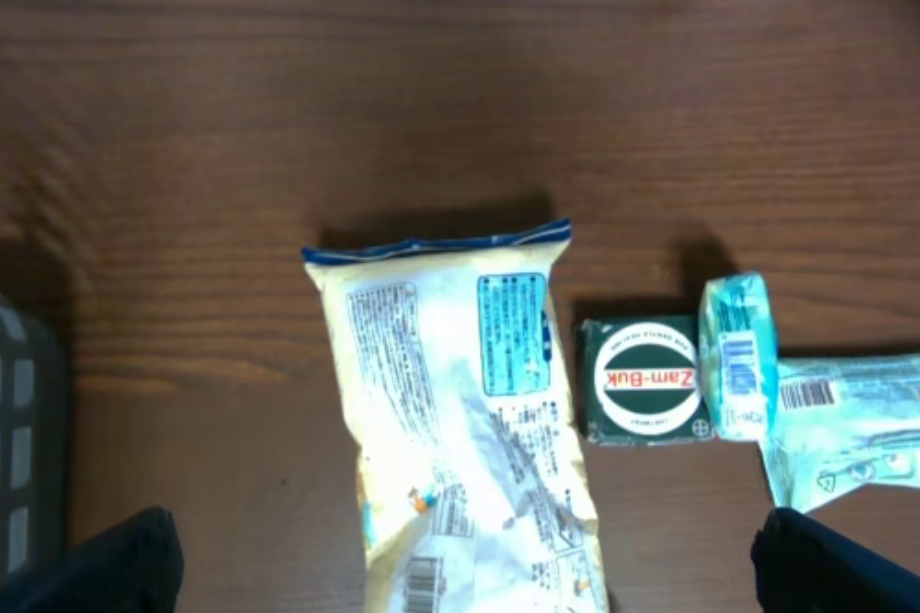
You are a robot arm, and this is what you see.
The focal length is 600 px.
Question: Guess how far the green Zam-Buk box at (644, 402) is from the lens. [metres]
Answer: 0.296 m

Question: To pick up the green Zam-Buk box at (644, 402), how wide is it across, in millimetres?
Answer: 55 mm

